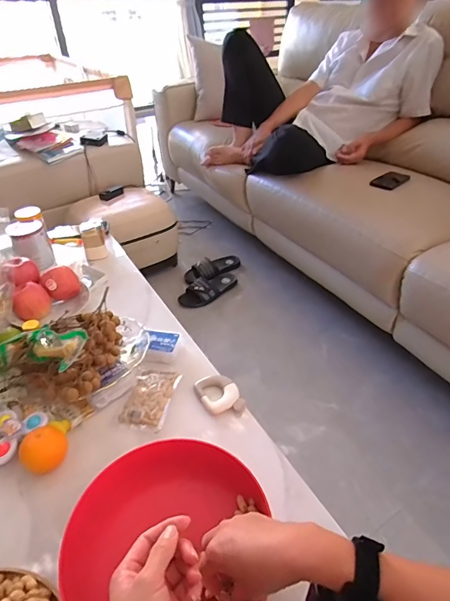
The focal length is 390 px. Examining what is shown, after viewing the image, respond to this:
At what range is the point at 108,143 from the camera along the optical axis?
1758 mm

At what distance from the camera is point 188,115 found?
197.0cm

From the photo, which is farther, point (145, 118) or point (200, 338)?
point (145, 118)

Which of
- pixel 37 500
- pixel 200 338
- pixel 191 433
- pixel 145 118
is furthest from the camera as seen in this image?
pixel 145 118

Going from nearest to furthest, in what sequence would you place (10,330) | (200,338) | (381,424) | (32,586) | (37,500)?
(32,586), (37,500), (10,330), (381,424), (200,338)

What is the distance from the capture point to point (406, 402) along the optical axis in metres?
1.11

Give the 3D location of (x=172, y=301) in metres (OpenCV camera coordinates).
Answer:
(-0.206, 0.003, 1.541)

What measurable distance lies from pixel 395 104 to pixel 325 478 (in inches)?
53.78

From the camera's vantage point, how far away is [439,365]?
1067 mm

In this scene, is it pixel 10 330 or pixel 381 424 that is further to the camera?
pixel 381 424

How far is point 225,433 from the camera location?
653 mm

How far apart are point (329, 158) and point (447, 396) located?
3.127 feet

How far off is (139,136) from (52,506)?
8.142ft

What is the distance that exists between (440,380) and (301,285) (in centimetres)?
61.3

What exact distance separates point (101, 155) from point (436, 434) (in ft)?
5.38

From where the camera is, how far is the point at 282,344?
1.48 metres

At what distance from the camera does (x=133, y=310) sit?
915 mm

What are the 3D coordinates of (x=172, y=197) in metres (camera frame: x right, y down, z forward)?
(-0.316, -0.622, 2.365)

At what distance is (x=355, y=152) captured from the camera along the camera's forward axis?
1.46 metres

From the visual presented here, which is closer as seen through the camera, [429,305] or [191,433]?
[191,433]

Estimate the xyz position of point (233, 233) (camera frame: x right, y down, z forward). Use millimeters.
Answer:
(40, -324, 1895)

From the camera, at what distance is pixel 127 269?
1043 millimetres

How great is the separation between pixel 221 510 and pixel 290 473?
116 mm
